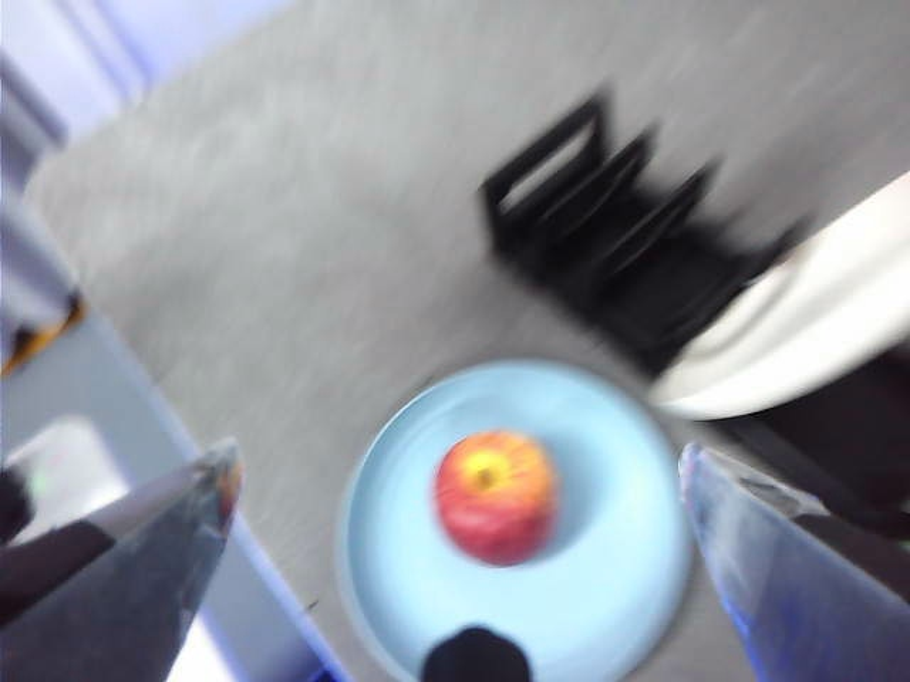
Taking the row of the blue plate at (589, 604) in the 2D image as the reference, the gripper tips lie above it.
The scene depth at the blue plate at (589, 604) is 36.2 centimetres.
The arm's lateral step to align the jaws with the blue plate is 7.0 centimetres right.
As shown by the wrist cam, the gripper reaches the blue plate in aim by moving down.
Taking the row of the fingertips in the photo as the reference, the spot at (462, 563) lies below it.
